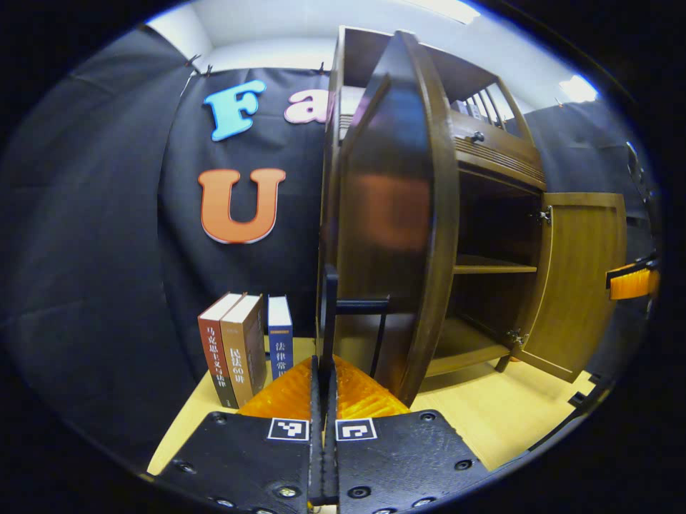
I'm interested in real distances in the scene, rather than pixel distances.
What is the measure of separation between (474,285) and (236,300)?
0.741 meters

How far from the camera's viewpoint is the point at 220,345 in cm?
30.9

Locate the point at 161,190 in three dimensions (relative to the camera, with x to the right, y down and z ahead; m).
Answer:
(-0.654, -0.283, 0.603)

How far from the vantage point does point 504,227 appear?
56.7cm

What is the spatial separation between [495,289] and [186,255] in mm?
1045

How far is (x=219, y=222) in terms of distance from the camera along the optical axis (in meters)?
0.694

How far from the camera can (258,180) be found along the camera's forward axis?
0.706 m

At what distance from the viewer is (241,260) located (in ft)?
2.392

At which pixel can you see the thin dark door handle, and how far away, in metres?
[330, 314], 0.105 metres

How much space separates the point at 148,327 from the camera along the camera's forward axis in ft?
1.694

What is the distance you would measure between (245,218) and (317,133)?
0.440 metres

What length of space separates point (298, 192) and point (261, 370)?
0.621 meters

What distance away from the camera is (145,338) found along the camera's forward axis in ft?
1.612

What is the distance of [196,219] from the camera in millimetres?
671

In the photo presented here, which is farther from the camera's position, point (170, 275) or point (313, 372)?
point (170, 275)

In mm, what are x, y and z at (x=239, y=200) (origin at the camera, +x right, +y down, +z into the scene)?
(-350, -221, 704)

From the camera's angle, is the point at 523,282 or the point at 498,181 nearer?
the point at 498,181

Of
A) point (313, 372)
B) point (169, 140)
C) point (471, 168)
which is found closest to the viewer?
point (313, 372)
